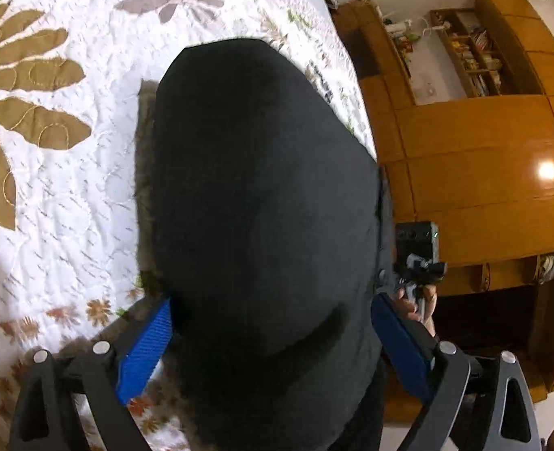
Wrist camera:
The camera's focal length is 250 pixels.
What depth does the camera see the surface at (70,196) at?
0.07 m
With the surface at (146,356) as zero, what's the depth of the surface at (458,257)?
1.35 m
The surface at (87,137) — depth?
0.08 m
How far back from the lens is the surface at (390,66)?
1.48 m
What's the camera depth reading for the surface at (443,119)?
1.35 m
I want to know how far the surface at (146,356) is from the surface at (403,124).
1.88 m
I need to know if the surface at (403,124) is closer than 1 m to the camera.
no
